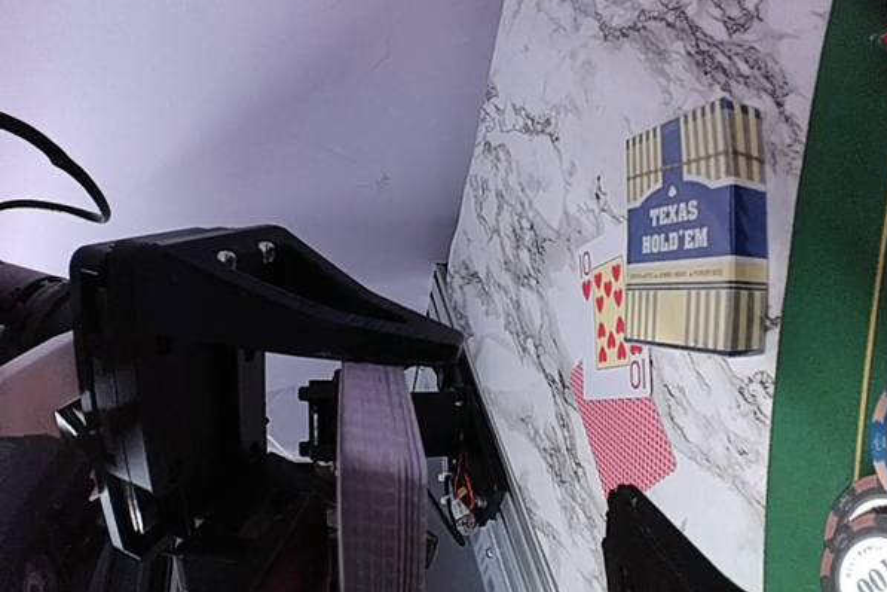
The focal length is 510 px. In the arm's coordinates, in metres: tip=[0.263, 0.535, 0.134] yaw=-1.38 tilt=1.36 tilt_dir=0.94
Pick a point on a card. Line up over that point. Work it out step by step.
Card: at (618, 365)
Where the gripper would land: (469, 518)
Error right in the picture ≈ -0.116 m (measured in the arm's xy plane; from this camera angle, the point appears right of the landing spot)
Error up in the picture ≈ 0.050 m
Picture right, in the arm's axes = (cos(yaw), sin(yaw)) = (cos(-1.38), sin(-1.38)) = (0.190, -0.982)
Picture up, in the arm's axes = (-sin(yaw), cos(yaw)) = (0.982, 0.190)
Move = error right × picture right + error up × picture up = -0.116 × (0.190, -0.982) + 0.050 × (0.982, 0.190) = (0.027, 0.123) m
Goal = tip + move = (0.263, 0.535) + (0.027, 0.123) = (0.290, 0.658) m
Distance to move = √(0.027² + 0.123²) = 0.126 m
Already lined up (within 0.02 m)? 0.126 ≥ 0.02, so no
